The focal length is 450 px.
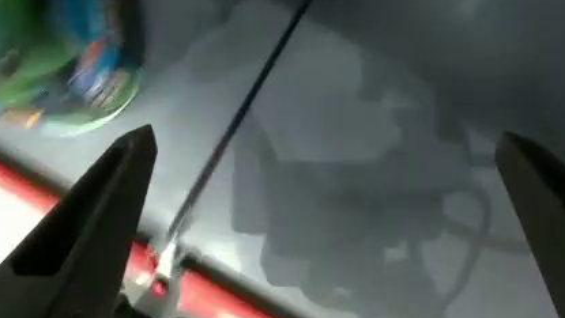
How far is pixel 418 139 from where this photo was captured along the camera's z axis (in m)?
0.213

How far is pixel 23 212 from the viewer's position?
218 millimetres

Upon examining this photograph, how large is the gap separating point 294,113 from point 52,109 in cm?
10.3

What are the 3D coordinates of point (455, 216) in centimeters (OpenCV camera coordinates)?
(8.1, 2.7, 20.8)

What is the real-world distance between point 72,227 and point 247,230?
122mm

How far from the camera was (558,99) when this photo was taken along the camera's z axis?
0.215m

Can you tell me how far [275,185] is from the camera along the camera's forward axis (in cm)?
21.0

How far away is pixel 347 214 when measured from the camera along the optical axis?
208 mm

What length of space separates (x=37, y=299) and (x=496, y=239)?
0.637ft

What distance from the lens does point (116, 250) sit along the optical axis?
99 mm

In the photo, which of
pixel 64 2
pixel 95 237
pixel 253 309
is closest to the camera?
pixel 95 237

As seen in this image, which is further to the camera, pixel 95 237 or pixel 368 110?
pixel 368 110

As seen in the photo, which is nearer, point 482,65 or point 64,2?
point 64,2

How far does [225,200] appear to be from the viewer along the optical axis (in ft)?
0.686

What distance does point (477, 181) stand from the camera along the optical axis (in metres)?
0.210

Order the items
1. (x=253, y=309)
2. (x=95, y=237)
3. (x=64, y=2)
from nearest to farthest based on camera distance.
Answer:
1. (x=95, y=237)
2. (x=64, y=2)
3. (x=253, y=309)

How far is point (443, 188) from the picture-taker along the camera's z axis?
21.0cm

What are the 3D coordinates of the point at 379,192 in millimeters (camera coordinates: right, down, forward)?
(46, 16, 209)

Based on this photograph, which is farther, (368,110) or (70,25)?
(368,110)

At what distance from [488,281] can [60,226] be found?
0.608ft

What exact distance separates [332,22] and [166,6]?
0.082m

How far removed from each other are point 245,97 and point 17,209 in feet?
0.402

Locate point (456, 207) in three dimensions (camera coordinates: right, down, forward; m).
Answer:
(0.082, 0.023, 0.208)
